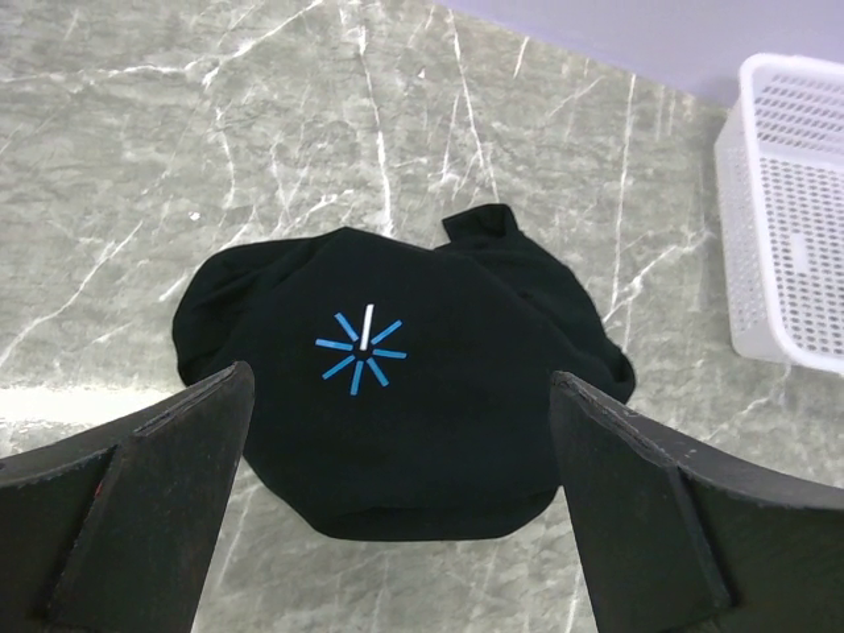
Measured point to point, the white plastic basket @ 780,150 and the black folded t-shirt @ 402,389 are 61.3 cm apart.
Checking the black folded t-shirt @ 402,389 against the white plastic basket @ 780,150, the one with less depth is the black folded t-shirt.
